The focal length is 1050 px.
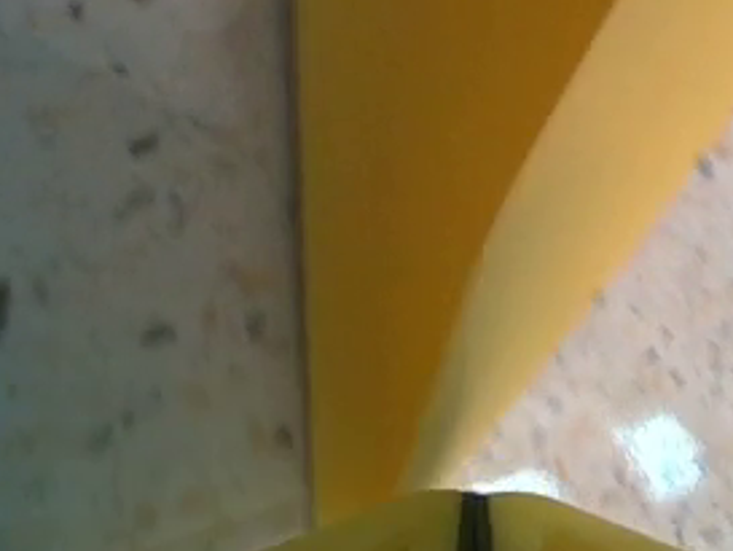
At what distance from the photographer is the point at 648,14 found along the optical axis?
0.095 metres

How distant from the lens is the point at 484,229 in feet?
0.308

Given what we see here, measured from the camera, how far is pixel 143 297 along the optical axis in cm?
8.2

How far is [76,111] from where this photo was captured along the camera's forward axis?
0.073 metres

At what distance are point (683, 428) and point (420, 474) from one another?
0.043m

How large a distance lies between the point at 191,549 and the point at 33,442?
20 millimetres

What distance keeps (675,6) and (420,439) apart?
0.048m

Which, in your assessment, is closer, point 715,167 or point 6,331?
point 6,331

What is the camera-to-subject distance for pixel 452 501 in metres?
0.088

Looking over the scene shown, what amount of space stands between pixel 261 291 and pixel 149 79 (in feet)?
0.069

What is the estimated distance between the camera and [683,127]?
10.6cm

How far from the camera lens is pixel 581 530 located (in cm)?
8.2

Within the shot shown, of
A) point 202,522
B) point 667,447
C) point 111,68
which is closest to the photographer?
point 111,68

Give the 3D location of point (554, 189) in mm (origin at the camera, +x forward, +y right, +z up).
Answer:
(97, 18, 8)

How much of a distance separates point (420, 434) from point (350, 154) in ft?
0.099

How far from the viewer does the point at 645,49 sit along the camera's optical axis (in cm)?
9.7

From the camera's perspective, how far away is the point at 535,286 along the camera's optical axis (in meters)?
0.102

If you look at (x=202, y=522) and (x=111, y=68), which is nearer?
(x=111, y=68)

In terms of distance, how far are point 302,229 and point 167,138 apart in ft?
0.049

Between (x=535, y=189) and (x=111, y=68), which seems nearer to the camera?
(x=111, y=68)

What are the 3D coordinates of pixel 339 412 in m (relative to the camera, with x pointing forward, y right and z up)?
(0.097, -0.002, -0.012)

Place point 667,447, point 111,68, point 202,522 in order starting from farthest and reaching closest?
point 667,447 → point 202,522 → point 111,68

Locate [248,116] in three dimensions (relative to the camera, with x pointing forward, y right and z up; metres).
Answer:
(0.080, -0.009, 0.012)
